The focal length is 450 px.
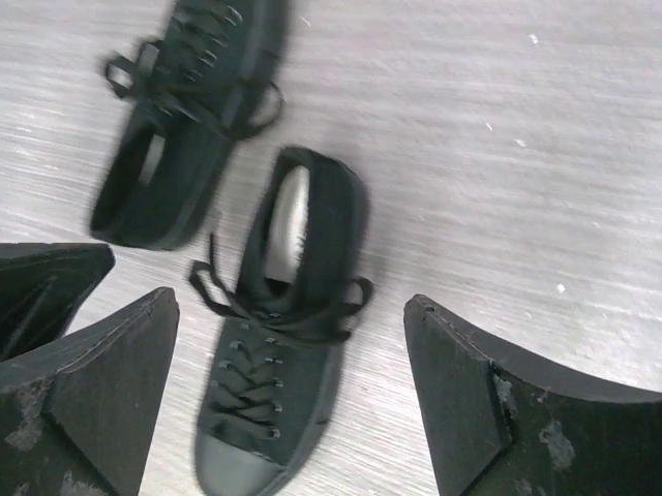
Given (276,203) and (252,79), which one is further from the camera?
(252,79)

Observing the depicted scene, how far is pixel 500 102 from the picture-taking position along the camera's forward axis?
28.9cm

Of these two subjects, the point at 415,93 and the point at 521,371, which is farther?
the point at 415,93

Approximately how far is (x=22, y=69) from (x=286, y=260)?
366mm

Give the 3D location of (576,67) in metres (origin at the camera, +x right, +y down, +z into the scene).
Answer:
(0.146, -0.108, 0.276)

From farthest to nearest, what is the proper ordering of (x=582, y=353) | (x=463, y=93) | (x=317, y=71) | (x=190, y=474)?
(x=190, y=474) → (x=317, y=71) → (x=463, y=93) → (x=582, y=353)

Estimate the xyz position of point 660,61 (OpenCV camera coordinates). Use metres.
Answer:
(0.184, -0.105, 0.264)

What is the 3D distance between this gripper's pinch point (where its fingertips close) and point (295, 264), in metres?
0.134

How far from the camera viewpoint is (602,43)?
0.893 feet

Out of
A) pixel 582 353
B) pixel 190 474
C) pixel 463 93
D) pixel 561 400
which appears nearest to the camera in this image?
pixel 561 400

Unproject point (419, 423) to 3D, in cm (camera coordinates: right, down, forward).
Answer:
(5.8, 11.5, 29.8)

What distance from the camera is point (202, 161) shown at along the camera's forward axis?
12.31 inches

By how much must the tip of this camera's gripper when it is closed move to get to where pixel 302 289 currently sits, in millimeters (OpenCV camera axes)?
(-3, 7, 116)

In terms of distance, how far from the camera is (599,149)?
271mm

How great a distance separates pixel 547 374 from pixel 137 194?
0.973ft

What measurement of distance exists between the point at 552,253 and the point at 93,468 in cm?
26.6

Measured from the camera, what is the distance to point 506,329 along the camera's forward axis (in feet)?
0.932

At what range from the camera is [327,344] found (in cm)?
28.2

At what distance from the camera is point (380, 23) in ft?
1.028

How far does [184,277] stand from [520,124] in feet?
0.876

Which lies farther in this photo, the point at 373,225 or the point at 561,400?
the point at 373,225

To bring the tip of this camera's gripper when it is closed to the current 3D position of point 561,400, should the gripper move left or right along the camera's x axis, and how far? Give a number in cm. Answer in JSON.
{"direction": "right", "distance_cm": 4.6}

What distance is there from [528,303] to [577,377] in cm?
21.5

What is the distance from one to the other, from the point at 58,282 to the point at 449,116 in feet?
0.809

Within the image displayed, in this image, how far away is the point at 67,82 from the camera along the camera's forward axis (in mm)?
404

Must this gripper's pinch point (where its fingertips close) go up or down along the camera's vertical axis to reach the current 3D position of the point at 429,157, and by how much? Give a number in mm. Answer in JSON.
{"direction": "up", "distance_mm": 77}

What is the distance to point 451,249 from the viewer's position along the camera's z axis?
0.295 metres
